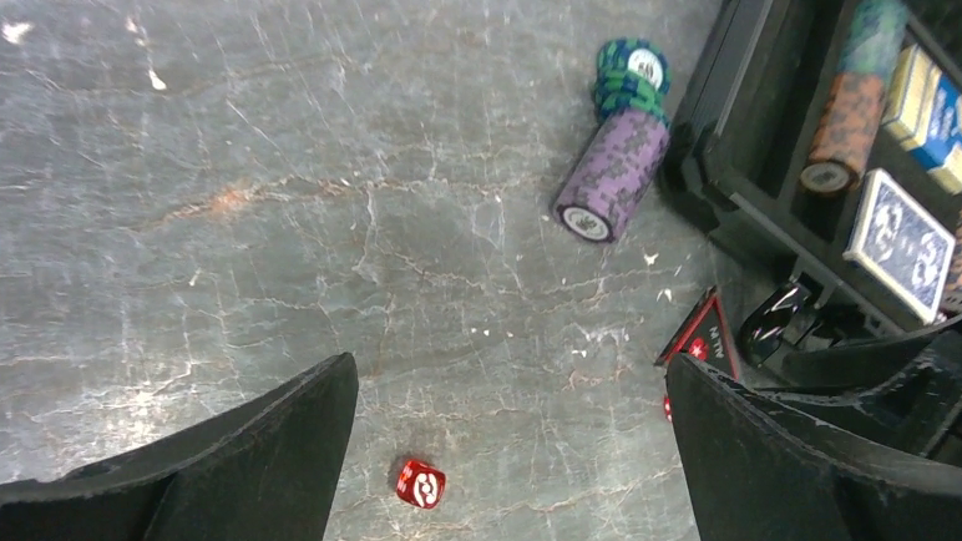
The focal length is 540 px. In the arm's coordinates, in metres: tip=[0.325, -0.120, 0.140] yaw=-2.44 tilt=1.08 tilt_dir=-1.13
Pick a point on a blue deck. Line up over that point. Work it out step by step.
Blue deck: at (900, 228)
Where the gripper would land: (401, 371)
Offset right in the picture ~ 0.308 m
Offset up in the picture ~ 0.090 m
Picture right, in the arm's axes = (cos(yaw), sin(yaw)) = (cos(-2.44), sin(-2.44)) = (-0.764, -0.645)
Picture up, in the arm's axes = (-sin(yaw), cos(yaw)) = (0.645, -0.764)
Move = offset right * picture right + offset up * picture up = 0.308 * (-0.764, -0.645) + 0.090 * (0.645, -0.764) = (-0.177, -0.267) m
New position = tip + move = (0.325, -0.120) + (-0.177, -0.267) = (0.148, -0.387) m
Length of the move = sqrt((-0.177)**2 + (-0.267)**2) = 0.320 m
Already lined up (within 0.02 m)? 0.320 >= 0.02, so no
